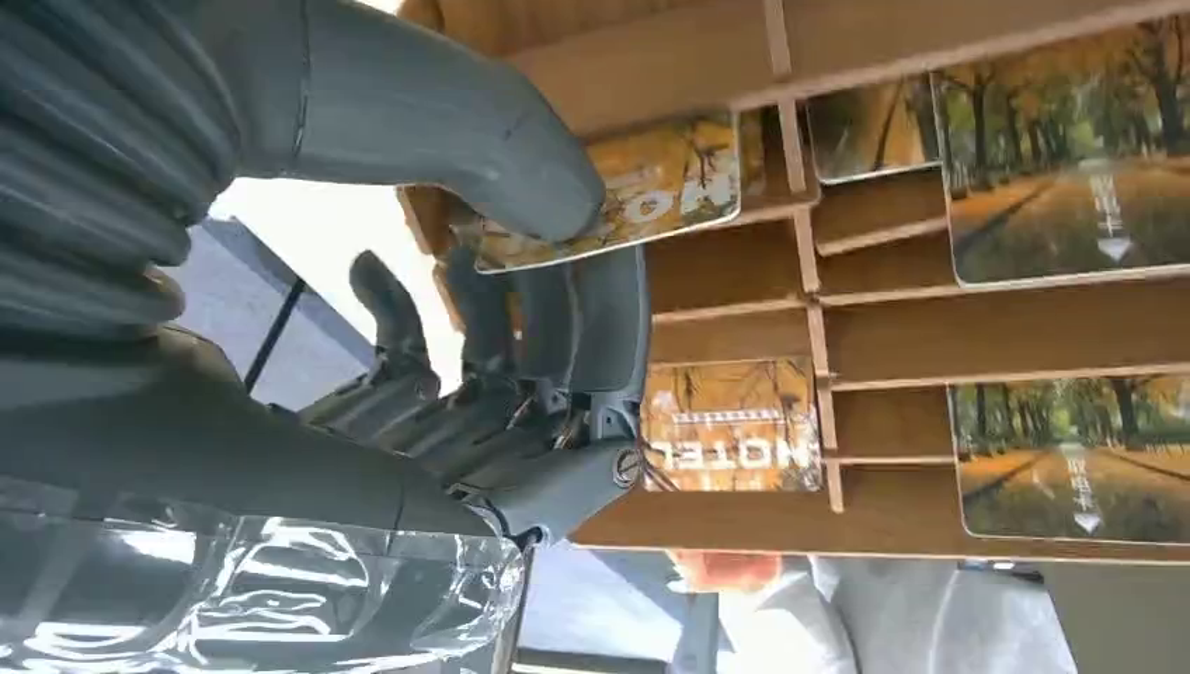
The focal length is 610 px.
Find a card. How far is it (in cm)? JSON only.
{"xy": [729, 417], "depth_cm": 18.2}
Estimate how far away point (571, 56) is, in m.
0.17
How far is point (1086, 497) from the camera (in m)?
0.15
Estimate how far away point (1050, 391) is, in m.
0.16
